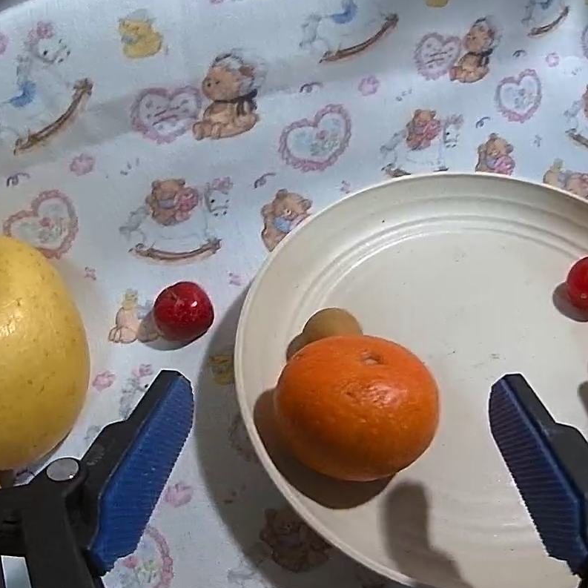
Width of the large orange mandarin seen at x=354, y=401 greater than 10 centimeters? No
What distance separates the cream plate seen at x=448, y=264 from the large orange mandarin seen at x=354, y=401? Approximately 10.7 centimeters.
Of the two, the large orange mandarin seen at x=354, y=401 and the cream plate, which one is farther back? That's the cream plate.
